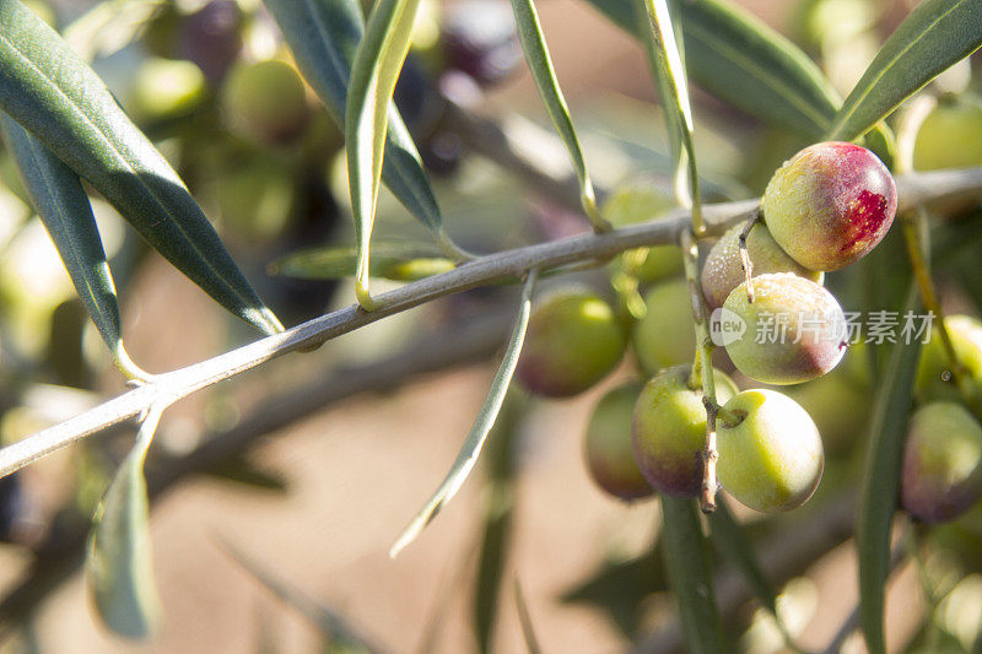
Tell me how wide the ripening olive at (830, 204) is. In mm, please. The ripening olive at (830, 204): about 17 millimeters.
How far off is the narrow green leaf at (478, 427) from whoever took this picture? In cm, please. 17 centimeters or so.
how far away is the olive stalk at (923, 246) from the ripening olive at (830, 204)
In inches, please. The distance is about 2 inches.
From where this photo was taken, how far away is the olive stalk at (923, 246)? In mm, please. I'd estimate 210 millimeters.
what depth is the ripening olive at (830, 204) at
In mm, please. Maybe 169 millimeters.
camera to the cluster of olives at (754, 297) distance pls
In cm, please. The camera is 17 centimeters from the cluster of olives at (754, 297).
